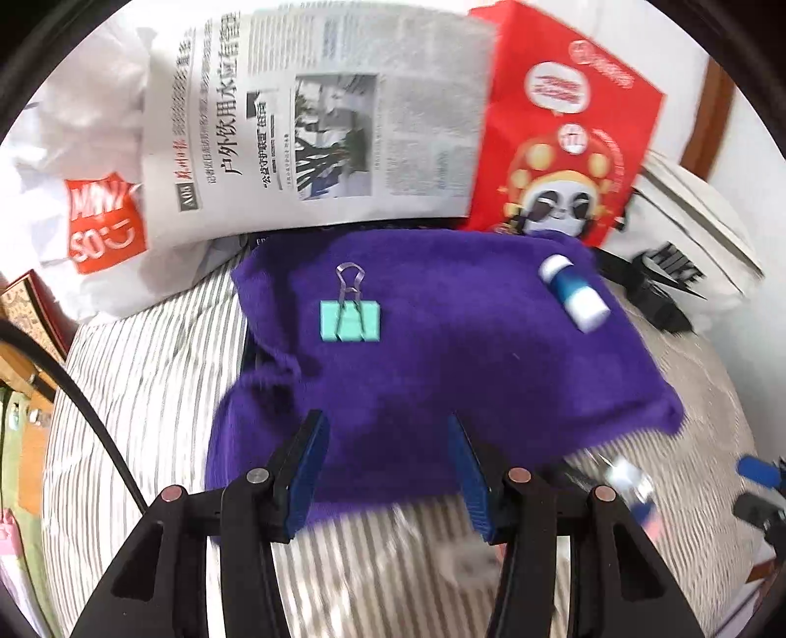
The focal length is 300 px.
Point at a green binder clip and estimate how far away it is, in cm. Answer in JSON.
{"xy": [342, 322], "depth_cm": 21.4}
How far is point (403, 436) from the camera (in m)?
0.18
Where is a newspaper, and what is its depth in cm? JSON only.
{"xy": [320, 114], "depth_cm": 17.1}
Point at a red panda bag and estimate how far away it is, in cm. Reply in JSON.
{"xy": [571, 118], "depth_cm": 18.7}
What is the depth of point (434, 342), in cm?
22.6
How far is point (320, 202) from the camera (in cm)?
21.2
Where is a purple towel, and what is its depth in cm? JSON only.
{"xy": [479, 342], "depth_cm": 23.0}
